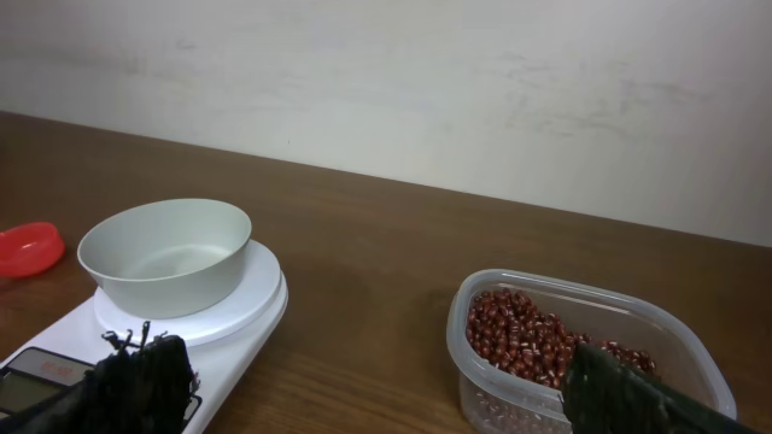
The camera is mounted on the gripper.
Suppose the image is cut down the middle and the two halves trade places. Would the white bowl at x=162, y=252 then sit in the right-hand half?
Yes.
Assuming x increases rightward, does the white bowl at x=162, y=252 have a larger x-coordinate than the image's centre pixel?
No.
